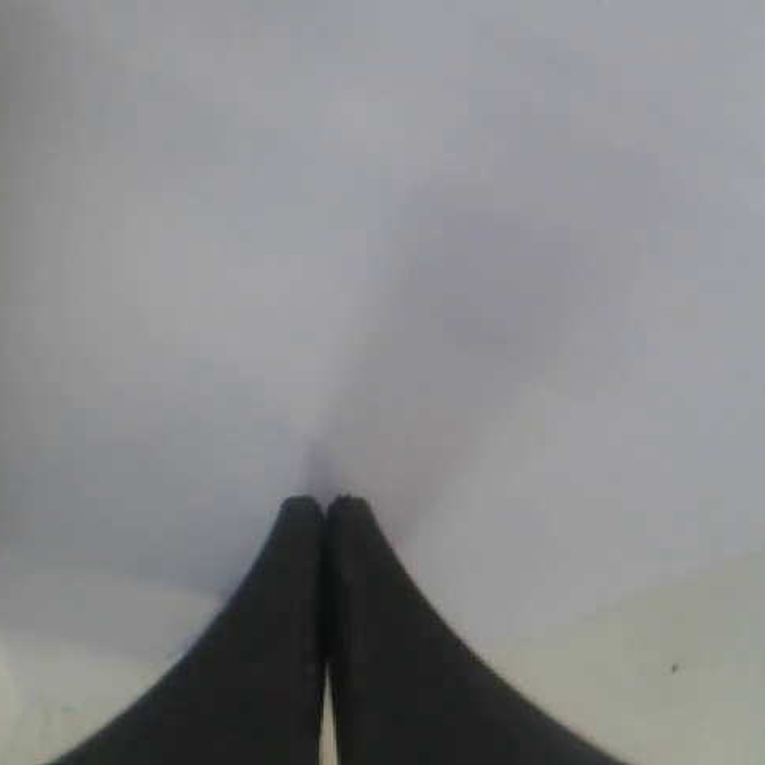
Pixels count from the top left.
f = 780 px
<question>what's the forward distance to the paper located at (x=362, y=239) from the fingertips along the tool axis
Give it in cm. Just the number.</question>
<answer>2.0</answer>
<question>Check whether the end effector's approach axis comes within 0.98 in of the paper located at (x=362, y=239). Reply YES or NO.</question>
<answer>NO</answer>
